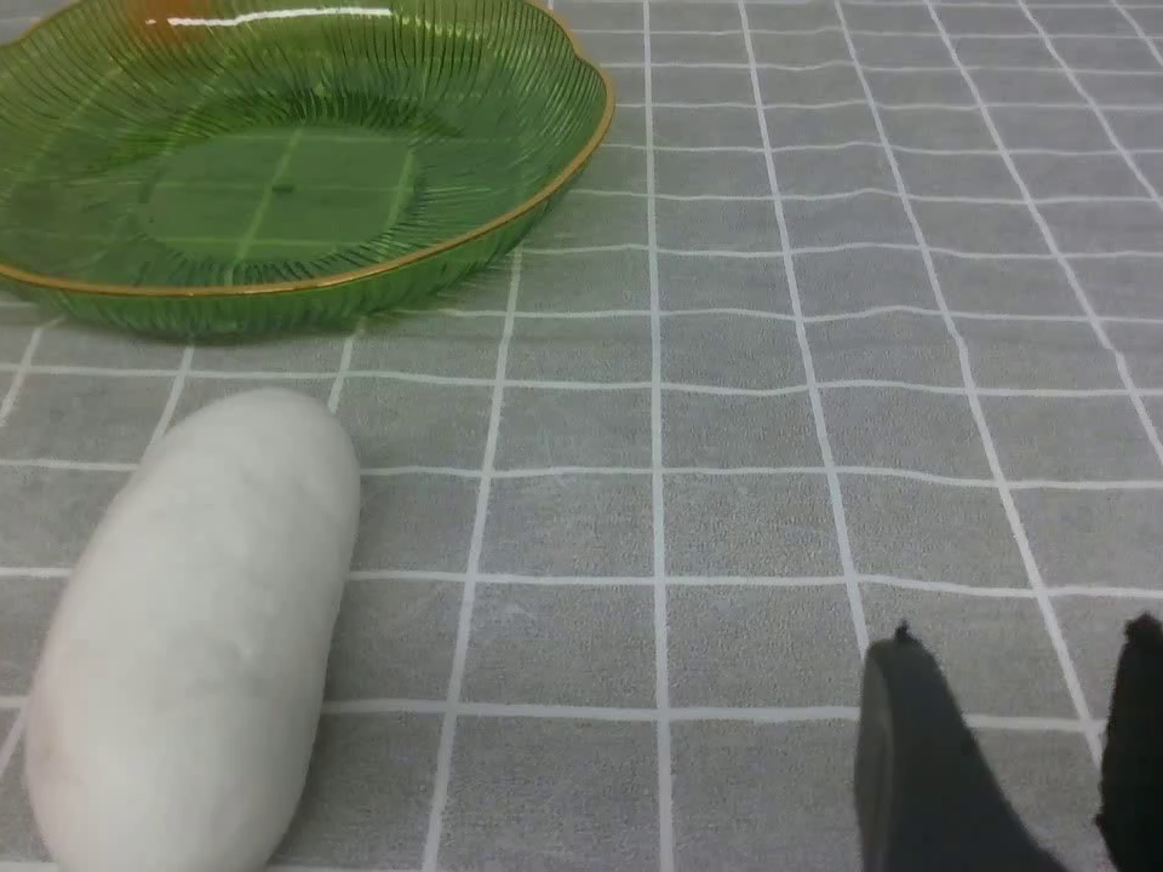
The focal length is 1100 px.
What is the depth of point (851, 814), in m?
0.23
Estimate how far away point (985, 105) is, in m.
0.46
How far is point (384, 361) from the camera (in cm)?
33.7
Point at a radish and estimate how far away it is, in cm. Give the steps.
Pixel: (171, 712)
Edge pixels: (59, 607), (325, 661)
Size in the image = √((325 − 59)² + (661 − 607)²) = 271 px
Real size ≈ 5.1 cm
Depth = focal length × real size ÷ size in the image = 1100 × 5.1 ÷ 271 = 20.7 cm
